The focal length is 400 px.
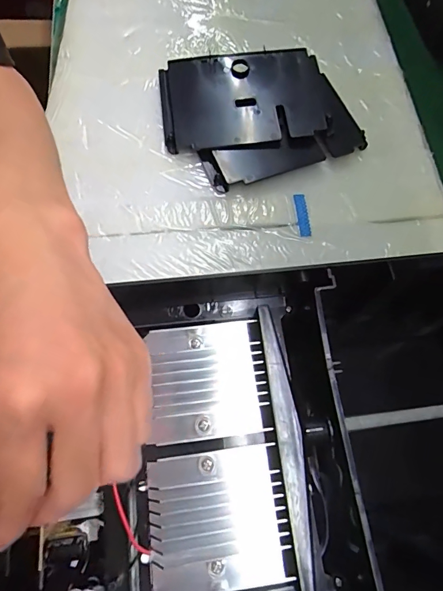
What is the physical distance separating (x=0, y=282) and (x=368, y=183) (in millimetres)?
375

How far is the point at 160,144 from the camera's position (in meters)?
0.430

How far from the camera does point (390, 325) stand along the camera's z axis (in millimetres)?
349

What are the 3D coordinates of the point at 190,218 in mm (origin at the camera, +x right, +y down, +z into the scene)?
(-31, -79, 404)

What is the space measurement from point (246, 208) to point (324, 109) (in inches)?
5.89

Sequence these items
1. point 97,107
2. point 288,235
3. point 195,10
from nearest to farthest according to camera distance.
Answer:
point 288,235 → point 97,107 → point 195,10

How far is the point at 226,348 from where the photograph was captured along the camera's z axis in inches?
15.82

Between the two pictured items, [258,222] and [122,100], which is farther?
[122,100]

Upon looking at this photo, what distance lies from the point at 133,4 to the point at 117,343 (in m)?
0.541

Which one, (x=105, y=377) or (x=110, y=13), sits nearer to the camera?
(x=105, y=377)

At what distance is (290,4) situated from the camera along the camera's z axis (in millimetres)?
528

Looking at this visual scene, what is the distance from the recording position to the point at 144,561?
0.226 meters

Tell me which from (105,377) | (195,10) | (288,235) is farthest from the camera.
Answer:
(195,10)

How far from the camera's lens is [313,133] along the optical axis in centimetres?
42.1

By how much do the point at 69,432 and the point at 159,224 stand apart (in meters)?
0.275

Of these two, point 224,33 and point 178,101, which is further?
point 224,33

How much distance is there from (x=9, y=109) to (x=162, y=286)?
16.0 centimetres

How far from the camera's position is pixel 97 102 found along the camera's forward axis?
1.478 ft

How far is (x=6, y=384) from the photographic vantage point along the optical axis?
0.141m

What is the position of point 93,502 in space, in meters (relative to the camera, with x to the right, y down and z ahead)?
(-0.078, 0.126, 0.249)

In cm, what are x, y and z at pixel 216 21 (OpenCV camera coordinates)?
(-0.6, -37.0, 52.6)

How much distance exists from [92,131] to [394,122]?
34.8 cm

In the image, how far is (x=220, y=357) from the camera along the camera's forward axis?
1.330 ft
